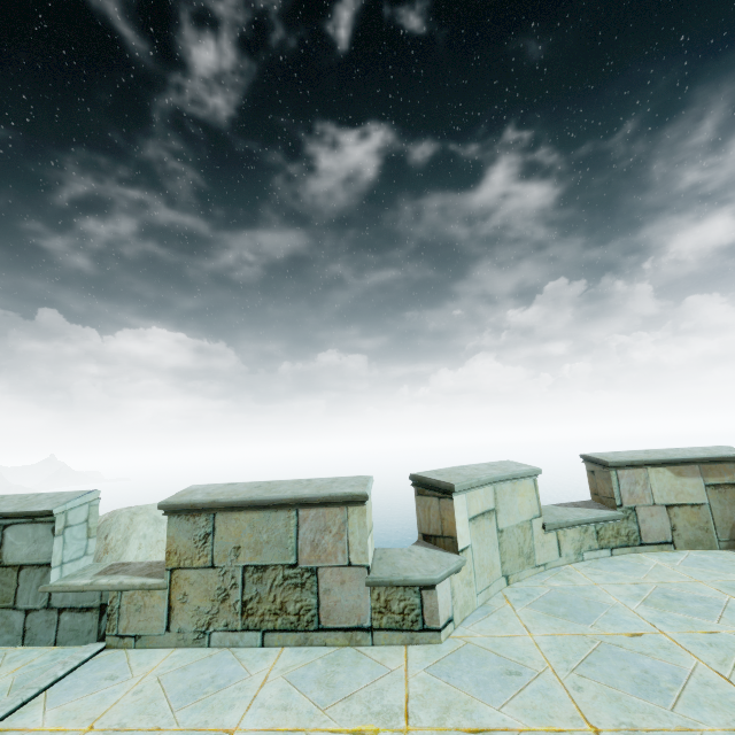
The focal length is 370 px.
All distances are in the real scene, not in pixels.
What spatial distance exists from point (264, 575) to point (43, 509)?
274cm

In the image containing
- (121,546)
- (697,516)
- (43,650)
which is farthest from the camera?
(121,546)

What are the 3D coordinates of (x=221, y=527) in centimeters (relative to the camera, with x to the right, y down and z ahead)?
(-160, 175, 402)

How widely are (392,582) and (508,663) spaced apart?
1.17m

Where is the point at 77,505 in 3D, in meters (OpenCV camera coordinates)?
(-3.57, 1.70, 4.53)

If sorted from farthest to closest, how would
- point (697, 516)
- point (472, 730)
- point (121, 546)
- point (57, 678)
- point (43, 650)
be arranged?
1. point (121, 546)
2. point (697, 516)
3. point (43, 650)
4. point (57, 678)
5. point (472, 730)

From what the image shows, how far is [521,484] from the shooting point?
5.44 meters

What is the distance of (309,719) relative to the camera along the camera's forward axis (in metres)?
2.70

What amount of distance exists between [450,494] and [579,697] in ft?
6.44

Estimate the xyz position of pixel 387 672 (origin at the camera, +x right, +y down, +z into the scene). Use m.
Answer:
(0.17, 2.65, 3.20)

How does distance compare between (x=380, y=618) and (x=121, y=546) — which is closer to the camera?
(x=380, y=618)

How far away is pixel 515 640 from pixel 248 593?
8.89ft

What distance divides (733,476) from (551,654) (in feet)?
16.4

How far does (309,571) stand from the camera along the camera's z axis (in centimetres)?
383

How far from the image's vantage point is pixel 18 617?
4039 mm

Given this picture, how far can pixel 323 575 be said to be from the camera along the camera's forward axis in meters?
3.80

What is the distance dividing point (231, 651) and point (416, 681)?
1899 mm

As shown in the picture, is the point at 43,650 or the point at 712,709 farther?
the point at 43,650

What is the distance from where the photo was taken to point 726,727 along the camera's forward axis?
240cm

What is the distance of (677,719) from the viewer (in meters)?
2.49

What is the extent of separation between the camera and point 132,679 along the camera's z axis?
10.9ft

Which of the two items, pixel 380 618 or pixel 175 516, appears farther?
pixel 175 516

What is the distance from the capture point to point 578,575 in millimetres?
5062
